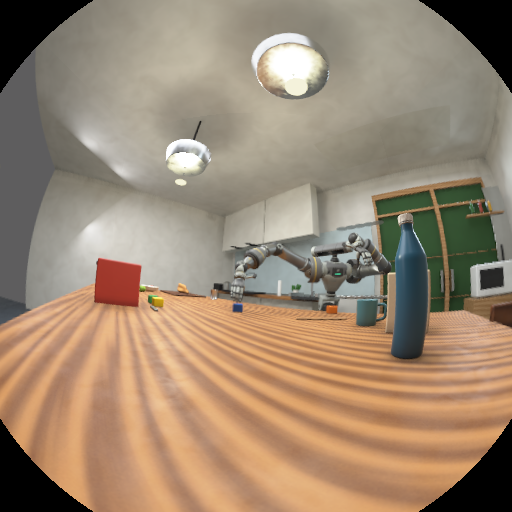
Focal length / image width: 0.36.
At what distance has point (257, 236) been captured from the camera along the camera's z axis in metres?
3.869

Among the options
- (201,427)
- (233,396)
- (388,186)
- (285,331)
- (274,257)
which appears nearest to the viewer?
(201,427)

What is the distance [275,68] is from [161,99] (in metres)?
1.589

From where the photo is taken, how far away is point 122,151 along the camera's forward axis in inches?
83.60

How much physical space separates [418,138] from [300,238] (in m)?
2.651

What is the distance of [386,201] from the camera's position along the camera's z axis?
2.417 metres

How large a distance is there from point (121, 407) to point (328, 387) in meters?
0.225

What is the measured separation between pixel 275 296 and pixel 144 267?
9.379 feet

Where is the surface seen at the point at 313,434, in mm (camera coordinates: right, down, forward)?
(46, 144, 92)

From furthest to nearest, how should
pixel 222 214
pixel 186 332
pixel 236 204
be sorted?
pixel 222 214, pixel 236 204, pixel 186 332

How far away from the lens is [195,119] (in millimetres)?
1777

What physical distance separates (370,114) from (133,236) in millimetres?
4674

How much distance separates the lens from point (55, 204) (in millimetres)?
2016

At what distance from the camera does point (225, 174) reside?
306.9cm

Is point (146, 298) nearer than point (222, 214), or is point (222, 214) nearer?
point (146, 298)

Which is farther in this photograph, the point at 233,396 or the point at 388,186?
the point at 388,186

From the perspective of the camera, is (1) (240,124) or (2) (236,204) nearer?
(1) (240,124)

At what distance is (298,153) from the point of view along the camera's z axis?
7.874ft

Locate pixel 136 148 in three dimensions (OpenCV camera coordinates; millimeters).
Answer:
(-1920, -1727, 2137)

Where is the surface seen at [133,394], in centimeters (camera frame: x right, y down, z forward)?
(-12.3, 13.9, 11.6)

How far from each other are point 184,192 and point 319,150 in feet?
9.583

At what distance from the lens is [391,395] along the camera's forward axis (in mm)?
120

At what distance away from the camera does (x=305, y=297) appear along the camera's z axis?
8.406ft
